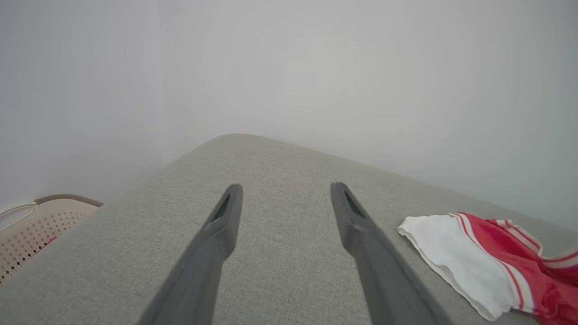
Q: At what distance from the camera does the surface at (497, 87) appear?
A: The estimated depth of the surface at (497, 87) from the camera is 49.4 centimeters.
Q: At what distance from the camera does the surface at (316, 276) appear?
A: The estimated depth of the surface at (316, 276) from the camera is 23.1 centimeters.
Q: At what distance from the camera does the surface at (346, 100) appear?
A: The estimated depth of the surface at (346, 100) from the camera is 59.0 centimeters.
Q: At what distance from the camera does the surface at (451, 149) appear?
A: The estimated depth of the surface at (451, 149) from the camera is 57.5 centimeters.
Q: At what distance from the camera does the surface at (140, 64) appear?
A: The estimated depth of the surface at (140, 64) from the camera is 66.4 centimeters.
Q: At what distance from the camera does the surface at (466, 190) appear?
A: The estimated depth of the surface at (466, 190) from the camera is 60.6 centimeters.
